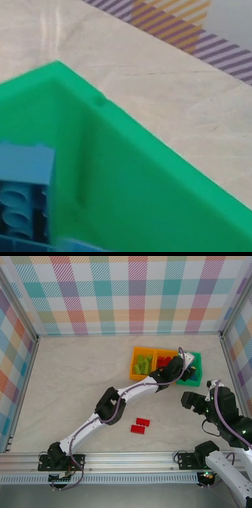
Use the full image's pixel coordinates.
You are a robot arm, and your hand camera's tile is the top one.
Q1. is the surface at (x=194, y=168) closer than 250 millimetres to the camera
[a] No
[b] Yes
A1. [b] Yes

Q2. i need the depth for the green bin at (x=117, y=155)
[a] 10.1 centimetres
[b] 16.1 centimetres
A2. [b] 16.1 centimetres

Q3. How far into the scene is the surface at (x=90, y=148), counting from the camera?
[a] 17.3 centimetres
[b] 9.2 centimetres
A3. [a] 17.3 centimetres

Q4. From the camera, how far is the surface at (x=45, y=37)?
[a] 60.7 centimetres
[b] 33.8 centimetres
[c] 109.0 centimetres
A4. [b] 33.8 centimetres

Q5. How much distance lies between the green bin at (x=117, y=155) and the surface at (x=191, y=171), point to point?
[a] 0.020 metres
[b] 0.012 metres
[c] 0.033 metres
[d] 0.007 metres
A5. [c] 0.033 metres

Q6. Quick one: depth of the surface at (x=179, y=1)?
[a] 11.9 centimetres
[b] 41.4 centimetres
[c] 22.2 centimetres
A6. [b] 41.4 centimetres

